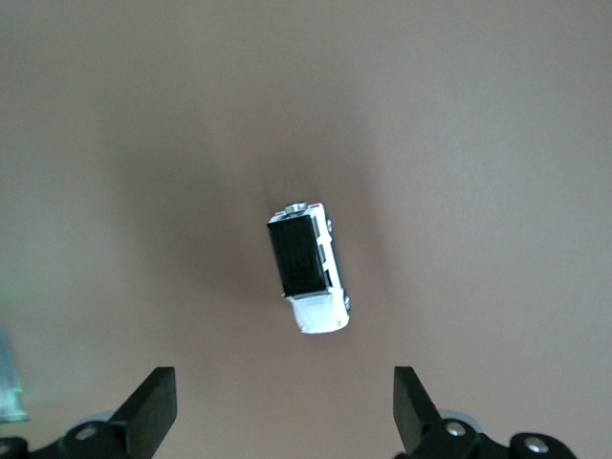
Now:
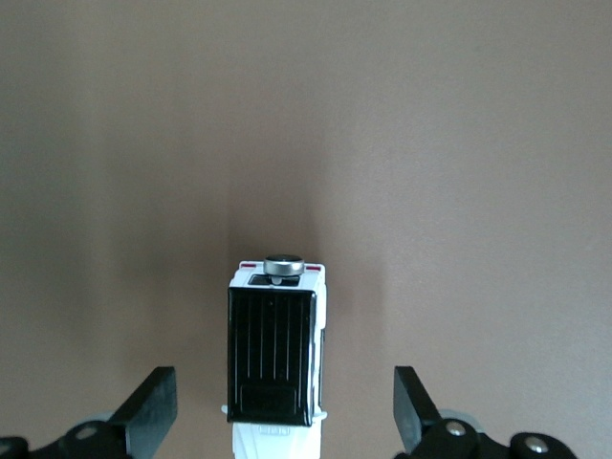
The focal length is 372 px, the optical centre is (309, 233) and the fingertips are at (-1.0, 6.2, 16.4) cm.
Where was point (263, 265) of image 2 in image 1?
[285, 211]
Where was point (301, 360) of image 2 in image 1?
[314, 254]
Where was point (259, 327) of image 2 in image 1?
[287, 241]
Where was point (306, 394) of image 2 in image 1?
[321, 272]
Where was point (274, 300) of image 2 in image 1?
[290, 224]
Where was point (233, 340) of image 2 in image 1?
[276, 251]
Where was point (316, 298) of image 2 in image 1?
[316, 219]
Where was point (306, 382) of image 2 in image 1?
[320, 266]
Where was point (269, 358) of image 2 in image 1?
[296, 256]
